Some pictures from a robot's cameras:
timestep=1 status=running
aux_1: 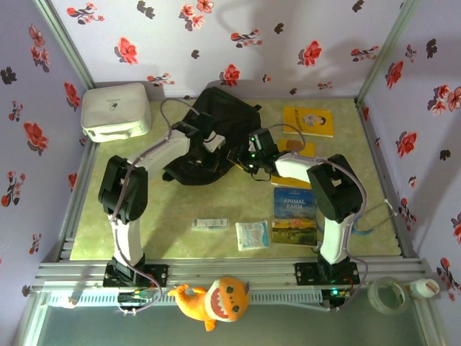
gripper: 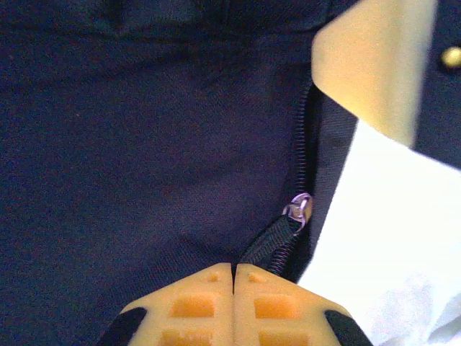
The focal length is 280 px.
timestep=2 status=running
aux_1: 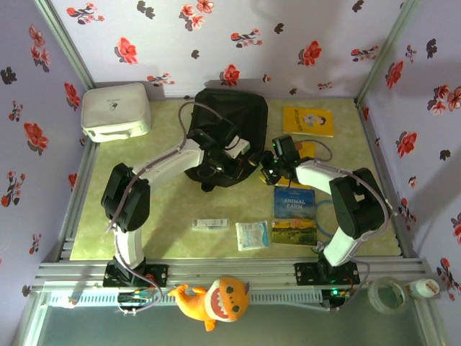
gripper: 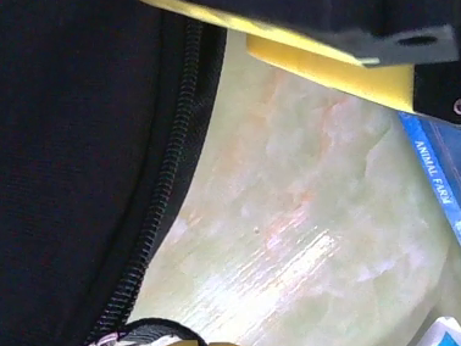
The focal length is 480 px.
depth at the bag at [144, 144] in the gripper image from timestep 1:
12.9cm
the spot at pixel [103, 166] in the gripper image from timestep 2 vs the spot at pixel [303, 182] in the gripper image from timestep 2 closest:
the spot at pixel [103, 166] in the gripper image from timestep 2
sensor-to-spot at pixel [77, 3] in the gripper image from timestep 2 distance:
18.2cm
